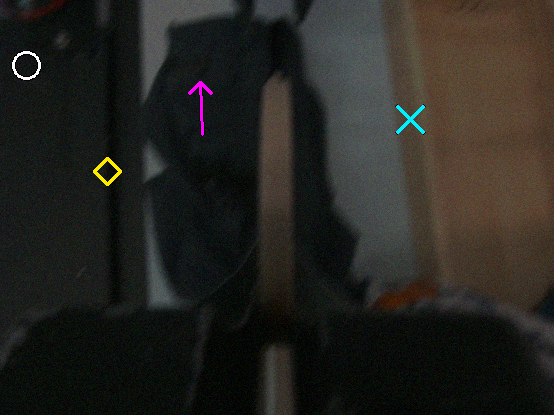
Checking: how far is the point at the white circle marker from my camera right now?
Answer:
approx. 15.5 inches
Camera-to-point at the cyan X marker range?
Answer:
approx. 17.1 inches
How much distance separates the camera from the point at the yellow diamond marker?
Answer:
approx. 15.8 inches
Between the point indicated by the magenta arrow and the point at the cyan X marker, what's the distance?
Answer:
approx. 10.4 inches
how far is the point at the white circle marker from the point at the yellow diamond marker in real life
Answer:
approx. 6.1 inches
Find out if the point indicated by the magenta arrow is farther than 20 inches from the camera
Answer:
no
